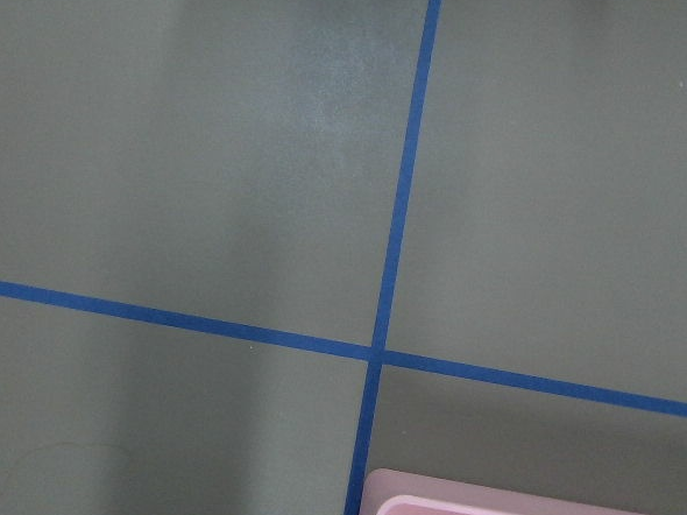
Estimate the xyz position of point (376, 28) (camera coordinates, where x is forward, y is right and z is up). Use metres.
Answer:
(0.421, 0.026, 0.180)

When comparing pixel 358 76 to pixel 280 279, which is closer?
pixel 280 279

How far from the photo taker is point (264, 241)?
39.0cm

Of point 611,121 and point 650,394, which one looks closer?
point 650,394

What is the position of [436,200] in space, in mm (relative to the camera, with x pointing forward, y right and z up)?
(405, 69, 42)

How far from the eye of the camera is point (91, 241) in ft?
1.246

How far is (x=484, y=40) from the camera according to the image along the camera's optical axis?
1.399 ft

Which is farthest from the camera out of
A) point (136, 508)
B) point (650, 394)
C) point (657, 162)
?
point (657, 162)

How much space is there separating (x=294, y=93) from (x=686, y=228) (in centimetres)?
31.9

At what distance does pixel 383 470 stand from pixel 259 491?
8.6 centimetres

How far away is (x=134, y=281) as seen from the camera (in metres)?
0.379

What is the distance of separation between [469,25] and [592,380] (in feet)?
0.944

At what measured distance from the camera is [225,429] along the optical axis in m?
0.370

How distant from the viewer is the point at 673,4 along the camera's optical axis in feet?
1.466

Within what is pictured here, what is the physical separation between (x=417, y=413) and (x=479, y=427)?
0.148ft

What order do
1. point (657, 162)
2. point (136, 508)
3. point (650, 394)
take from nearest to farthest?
point (136, 508) → point (650, 394) → point (657, 162)

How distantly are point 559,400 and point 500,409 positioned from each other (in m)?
0.045

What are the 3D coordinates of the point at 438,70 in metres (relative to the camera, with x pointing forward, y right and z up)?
(0.419, 0.074, 0.146)

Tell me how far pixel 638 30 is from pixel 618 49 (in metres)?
0.025

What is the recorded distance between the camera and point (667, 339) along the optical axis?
0.405 meters

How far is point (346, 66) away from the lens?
414 mm

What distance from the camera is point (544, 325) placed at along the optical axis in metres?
0.399

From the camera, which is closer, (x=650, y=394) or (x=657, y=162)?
(x=650, y=394)
